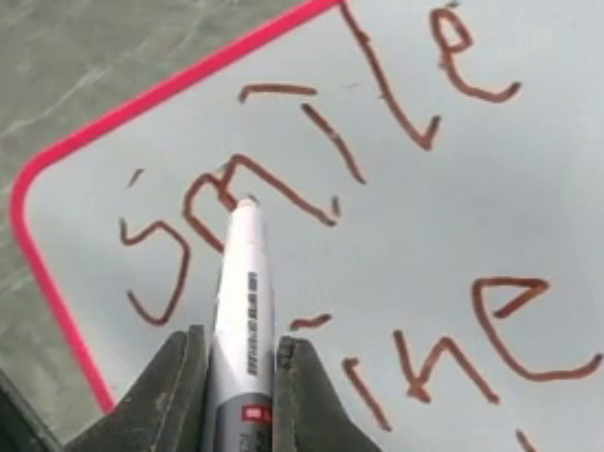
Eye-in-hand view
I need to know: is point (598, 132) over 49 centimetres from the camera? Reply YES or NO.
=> NO.
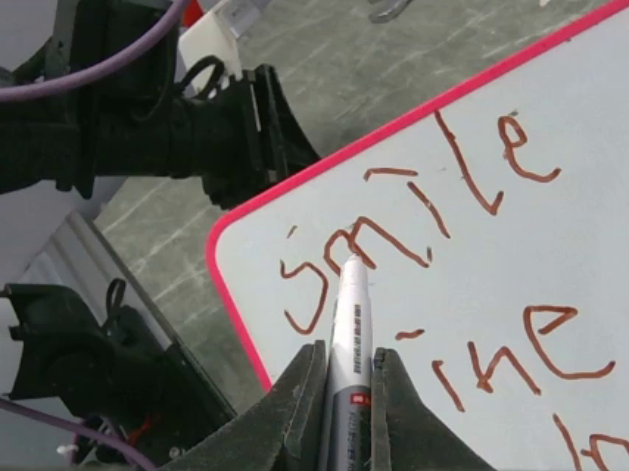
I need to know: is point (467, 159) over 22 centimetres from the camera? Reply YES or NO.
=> YES.
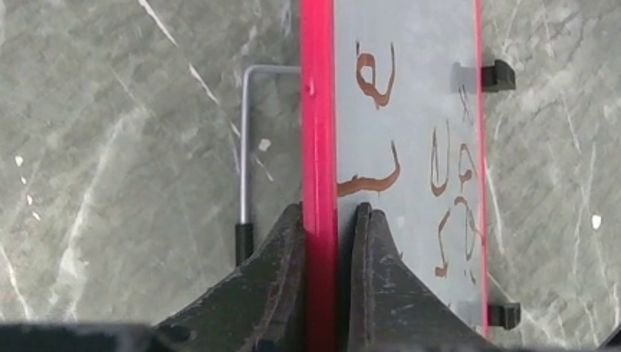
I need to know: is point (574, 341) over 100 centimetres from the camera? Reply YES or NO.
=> NO.
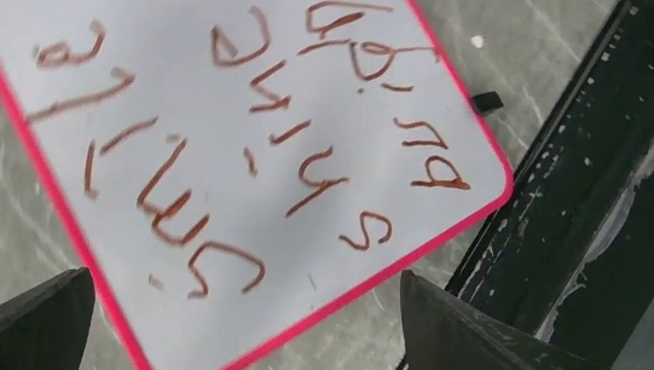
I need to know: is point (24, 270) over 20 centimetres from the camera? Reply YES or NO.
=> YES.
